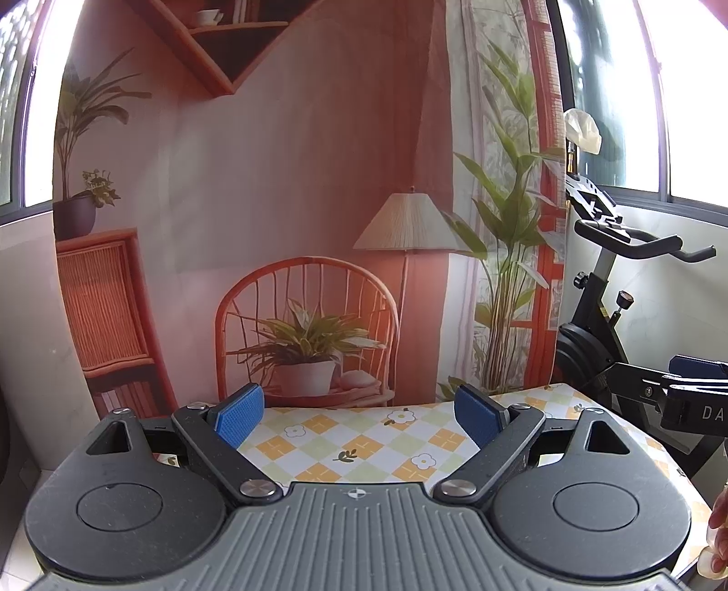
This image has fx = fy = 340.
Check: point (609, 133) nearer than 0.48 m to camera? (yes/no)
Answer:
No.
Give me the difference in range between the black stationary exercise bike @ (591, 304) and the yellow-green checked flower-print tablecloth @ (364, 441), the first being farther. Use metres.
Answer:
My estimate is 0.25 m.
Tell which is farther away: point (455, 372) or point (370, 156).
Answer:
It's point (455, 372).
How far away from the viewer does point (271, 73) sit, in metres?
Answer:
It's 0.53 m away.
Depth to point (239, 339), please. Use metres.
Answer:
0.70 m, roughly.
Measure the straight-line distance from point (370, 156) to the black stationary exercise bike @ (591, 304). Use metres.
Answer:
Estimated: 0.79 m.
